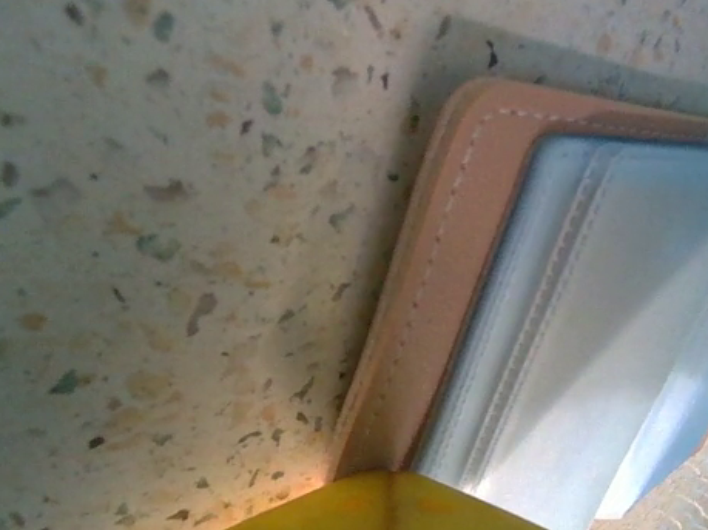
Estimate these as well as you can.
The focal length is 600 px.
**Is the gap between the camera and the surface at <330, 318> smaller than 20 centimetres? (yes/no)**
Yes.

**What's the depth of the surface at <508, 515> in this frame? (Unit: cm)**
7.4 centimetres, roughly.

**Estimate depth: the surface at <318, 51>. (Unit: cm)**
Maybe 5.6 centimetres.

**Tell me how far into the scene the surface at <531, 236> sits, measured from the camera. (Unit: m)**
0.076 metres from the camera.

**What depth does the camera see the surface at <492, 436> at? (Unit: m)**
Its depth is about 0.092 metres.

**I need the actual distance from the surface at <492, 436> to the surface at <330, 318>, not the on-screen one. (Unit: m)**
approx 0.037 metres

